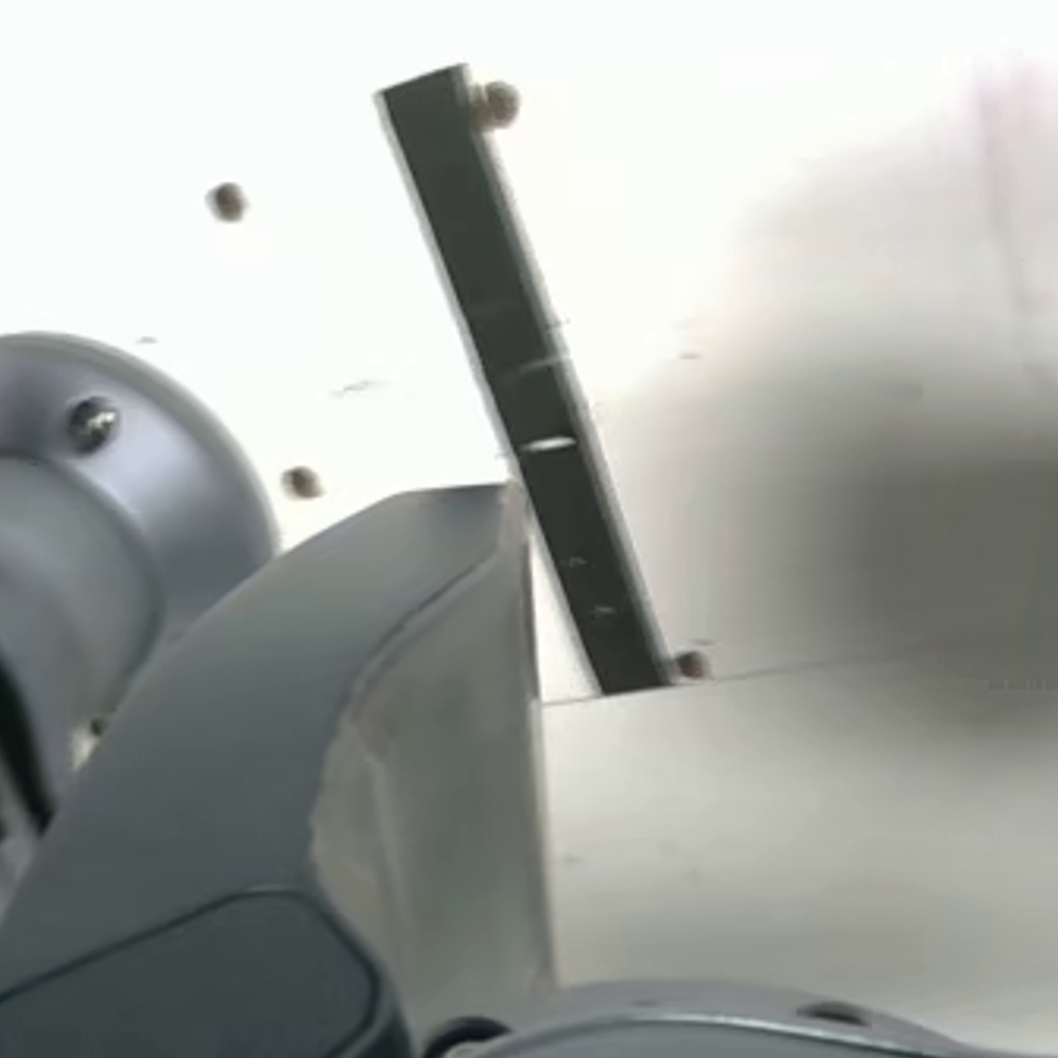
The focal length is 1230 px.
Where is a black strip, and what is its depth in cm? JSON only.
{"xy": [445, 162], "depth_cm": 25.0}
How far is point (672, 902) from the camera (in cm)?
34.1
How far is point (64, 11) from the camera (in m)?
0.251
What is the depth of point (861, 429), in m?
0.260
